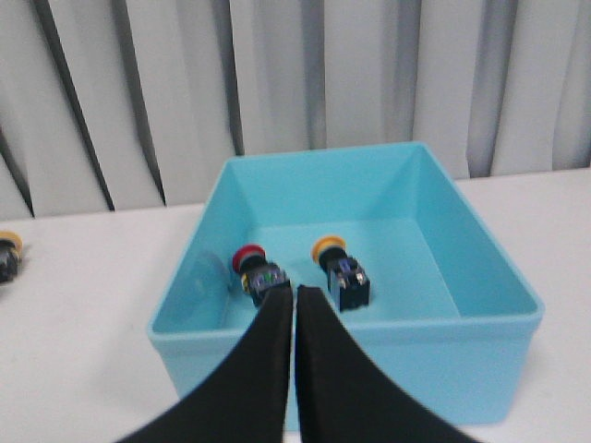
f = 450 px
Of the two, the surface at (48, 307) and the surface at (162, 247), which one is farther back? Answer in JSON.
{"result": "surface at (162, 247)"}
How much distance separates the camera from the surface at (414, 262)? Measure in centimeters. Answer in JSON.
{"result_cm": 50.4}
How far into the scene is the surface at (383, 245), counting from the camera? Measure in centimeters. Answer in JSON.
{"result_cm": 53.7}
